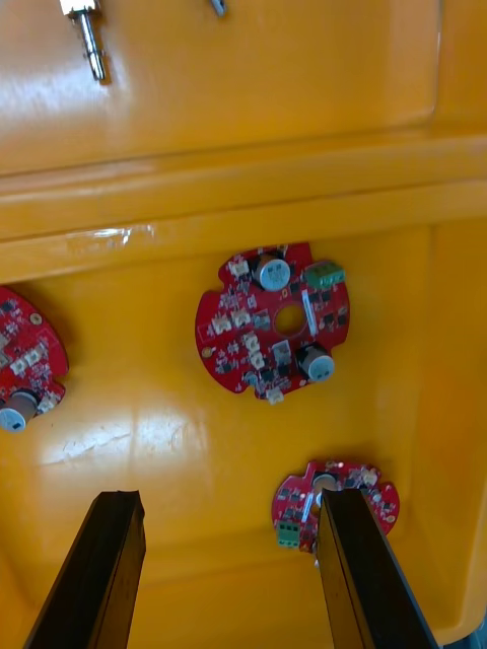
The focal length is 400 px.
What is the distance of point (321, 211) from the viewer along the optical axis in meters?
0.15

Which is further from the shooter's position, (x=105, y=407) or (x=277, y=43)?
(x=105, y=407)

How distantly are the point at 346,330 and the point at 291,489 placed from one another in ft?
0.41

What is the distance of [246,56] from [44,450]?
0.817 feet

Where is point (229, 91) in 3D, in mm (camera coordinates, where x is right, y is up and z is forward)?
(-2, 104, 185)

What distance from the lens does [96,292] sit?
21.3 centimetres

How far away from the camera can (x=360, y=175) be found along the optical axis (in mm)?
142

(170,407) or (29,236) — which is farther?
(170,407)

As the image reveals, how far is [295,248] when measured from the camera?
0.21 metres

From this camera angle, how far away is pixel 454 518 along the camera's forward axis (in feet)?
0.82

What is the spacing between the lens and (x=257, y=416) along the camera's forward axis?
257mm

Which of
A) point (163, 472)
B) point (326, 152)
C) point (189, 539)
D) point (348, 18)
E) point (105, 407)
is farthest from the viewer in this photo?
point (189, 539)

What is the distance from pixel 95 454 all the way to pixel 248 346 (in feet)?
0.41

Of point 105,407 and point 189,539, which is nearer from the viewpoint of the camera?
point 105,407

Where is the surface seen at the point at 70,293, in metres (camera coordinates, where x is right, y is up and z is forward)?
(-0.087, 0.011, 0.212)

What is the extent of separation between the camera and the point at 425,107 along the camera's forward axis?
19.6 cm

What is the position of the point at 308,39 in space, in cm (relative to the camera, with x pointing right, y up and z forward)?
(3.4, 12.6, 18.0)

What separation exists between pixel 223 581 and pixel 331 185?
308 millimetres

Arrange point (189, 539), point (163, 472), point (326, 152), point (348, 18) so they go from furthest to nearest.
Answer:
point (189, 539), point (163, 472), point (348, 18), point (326, 152)

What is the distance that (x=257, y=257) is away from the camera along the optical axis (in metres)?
0.20

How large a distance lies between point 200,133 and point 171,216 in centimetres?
7.2

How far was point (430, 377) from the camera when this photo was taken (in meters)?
0.25

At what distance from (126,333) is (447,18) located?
220 millimetres
